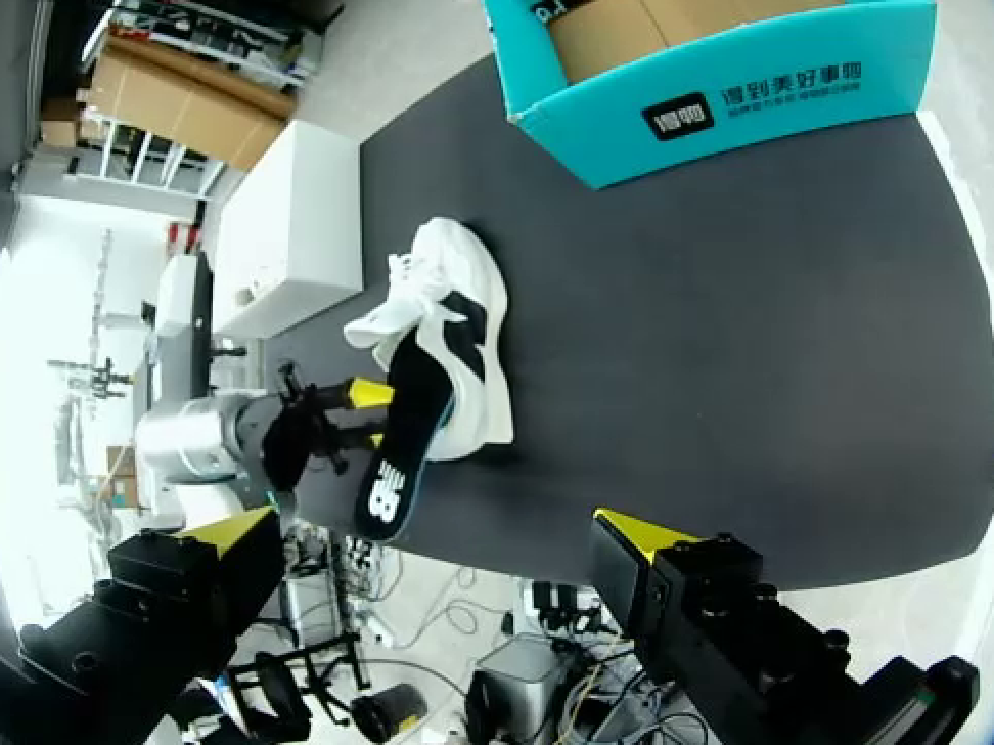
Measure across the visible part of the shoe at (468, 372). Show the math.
Real size ~ 25.4 cm
Opposite edges: (392, 257), (513, 440)
Size in the image = sqrt((513 - 392)**2 + (440 - 257)**2) = 219 px
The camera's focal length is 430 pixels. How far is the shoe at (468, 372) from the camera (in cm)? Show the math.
Depth = focal length * real size / size in the image = 430 * 25.4 / 219 = 49.9 cm
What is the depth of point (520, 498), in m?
0.46
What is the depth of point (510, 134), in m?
0.50
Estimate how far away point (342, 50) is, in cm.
256.3
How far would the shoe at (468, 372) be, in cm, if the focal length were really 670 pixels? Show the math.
Depth = focal length * real size / size in the image = 670 * 25.4 / 219 = 77.7 cm
